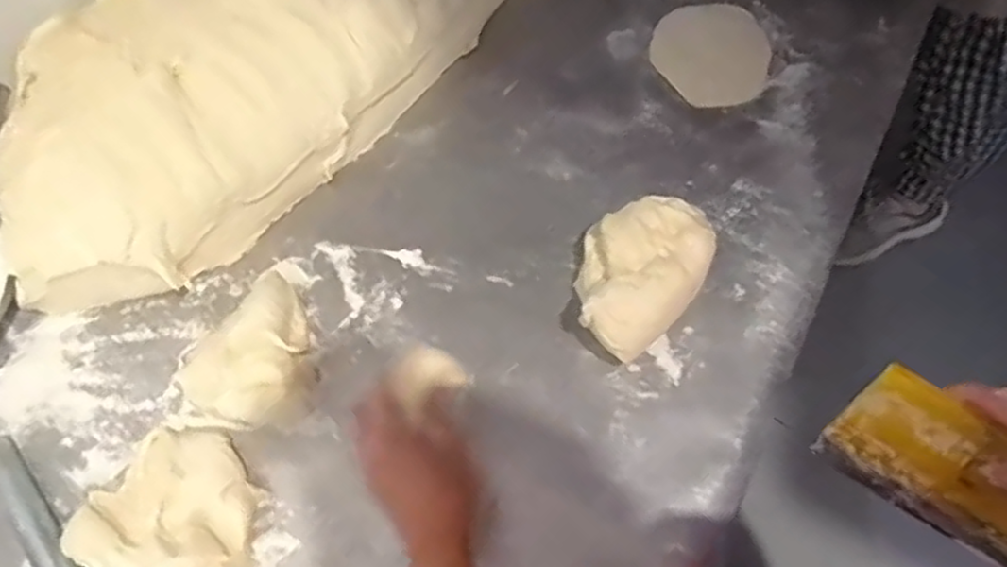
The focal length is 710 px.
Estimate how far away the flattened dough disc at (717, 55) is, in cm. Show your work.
Endpoints: (648, 54), (772, 54)
True span ≈ 12.9 cm
Span in pixels = 772 - 648 = 124 px
Depth = focal length * true span / span in pixels = 710 * 12.9 / 124 = 73.9 cm
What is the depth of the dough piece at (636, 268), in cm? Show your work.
Endpoints: (581, 325), (699, 207)
True span ≈ 14.4 cm
Span in pixels = sqrt((699 - 581)^2 + (325 - 207)^2) = 167 px
Depth = focal length * true span / span in pixels = 710 * 14.4 / 167 = 61.2 cm
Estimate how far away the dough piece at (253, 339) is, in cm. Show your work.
Endpoints: (295, 289), (190, 403)
True span ≈ 13.3 cm
Span in pixels = sqrt((295 - 190)^2 + (403 - 289)^2) = 155 px
Depth = focal length * true span / span in pixels = 710 * 13.3 / 155 = 60.9 cm
